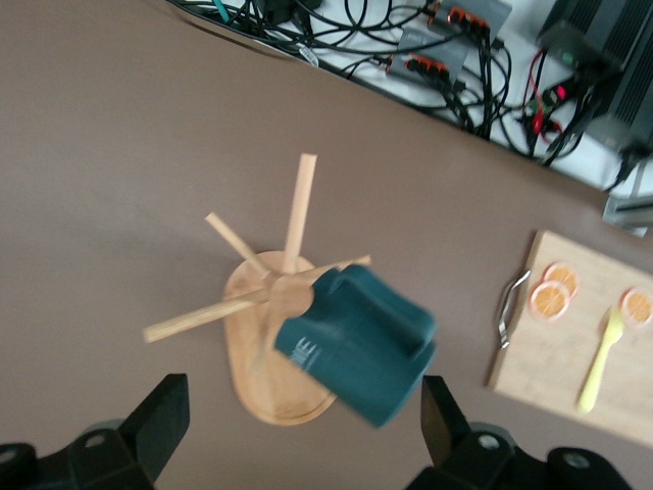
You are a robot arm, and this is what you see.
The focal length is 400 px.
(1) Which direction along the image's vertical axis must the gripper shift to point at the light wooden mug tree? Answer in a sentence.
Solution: To point straight at the light wooden mug tree, the robot's hand shifts in its camera picture up.
